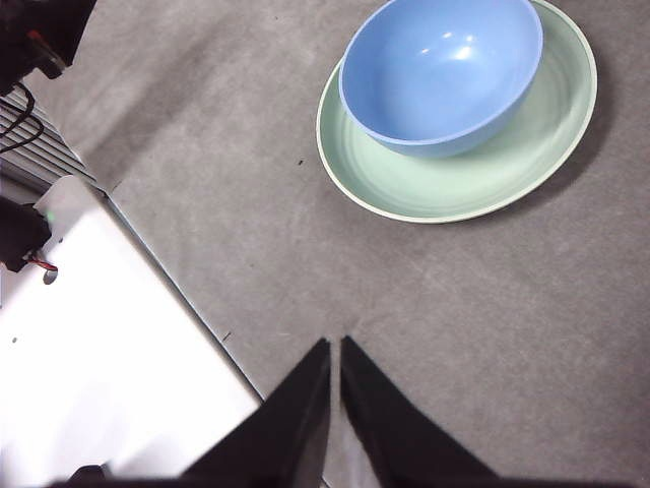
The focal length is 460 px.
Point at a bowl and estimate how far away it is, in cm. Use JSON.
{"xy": [437, 75], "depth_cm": 36.2}
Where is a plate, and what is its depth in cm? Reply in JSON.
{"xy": [468, 185], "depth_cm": 32.8}
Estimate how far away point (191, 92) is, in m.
0.483
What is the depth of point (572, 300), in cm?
28.1
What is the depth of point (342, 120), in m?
0.390
